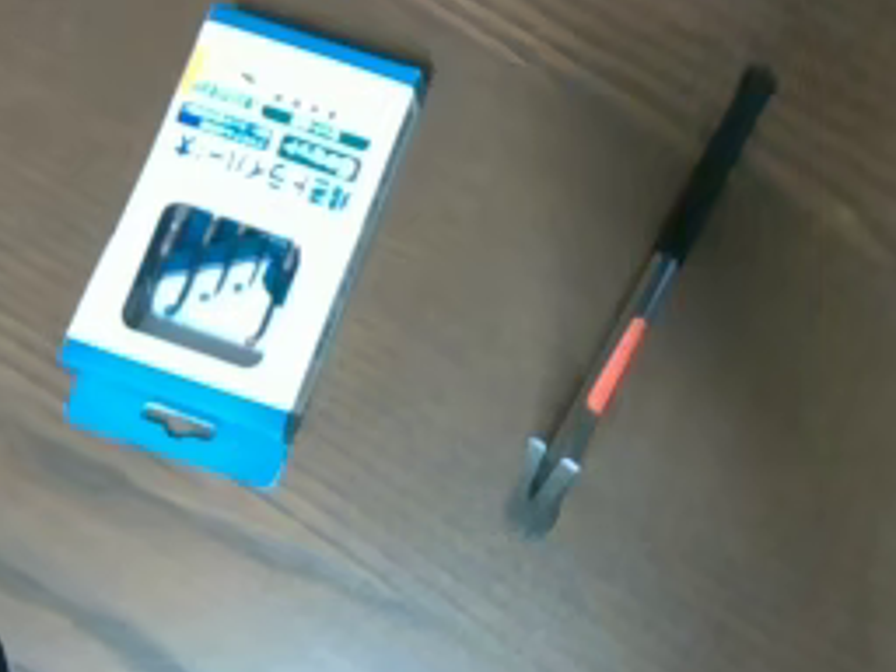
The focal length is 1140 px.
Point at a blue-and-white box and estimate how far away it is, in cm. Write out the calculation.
Location: (204, 323)
Opposite edges: (156, 448), (314, 36)
Apparent size = √((314 - 156)² + (448 - 36)²) = 441 px
Physical size ≈ 14.9 cm
Distance = focal length × physical size / apparent size = 1140 × 14.9 / 441 = 38.5 cm
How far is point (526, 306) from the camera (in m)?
0.399
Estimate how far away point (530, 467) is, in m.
0.387
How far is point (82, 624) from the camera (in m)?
0.368
